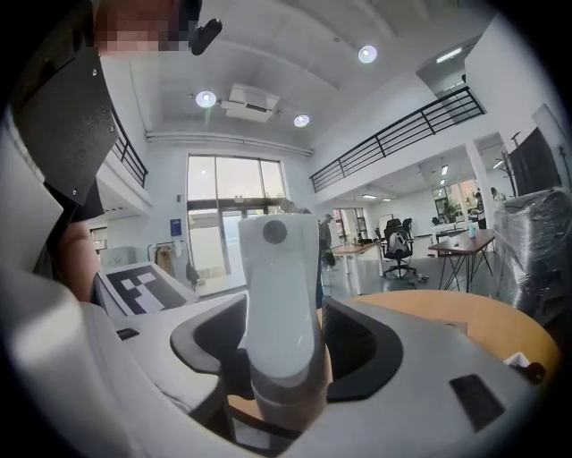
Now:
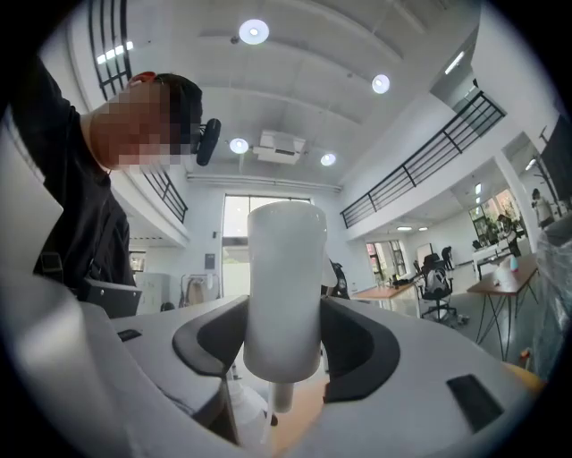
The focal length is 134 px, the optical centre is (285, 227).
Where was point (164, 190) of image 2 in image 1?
[122, 152]
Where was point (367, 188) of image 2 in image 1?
[338, 154]
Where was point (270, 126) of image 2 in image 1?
[242, 80]
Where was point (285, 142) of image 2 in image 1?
[257, 98]
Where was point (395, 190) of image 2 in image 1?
[365, 159]
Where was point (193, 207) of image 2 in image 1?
[154, 170]
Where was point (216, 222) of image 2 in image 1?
[180, 184]
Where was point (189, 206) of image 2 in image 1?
[149, 169]
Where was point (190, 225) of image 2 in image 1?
[152, 190]
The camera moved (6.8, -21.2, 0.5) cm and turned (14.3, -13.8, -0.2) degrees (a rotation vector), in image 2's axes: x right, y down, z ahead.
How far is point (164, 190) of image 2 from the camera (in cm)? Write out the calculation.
In image 1: (122, 152)
Lens distortion: too large to triangulate
Estimated depth ~ 326.4 cm
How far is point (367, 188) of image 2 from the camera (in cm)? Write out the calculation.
In image 1: (338, 154)
Lens distortion: too large to triangulate
Estimated depth ~ 573.6 cm
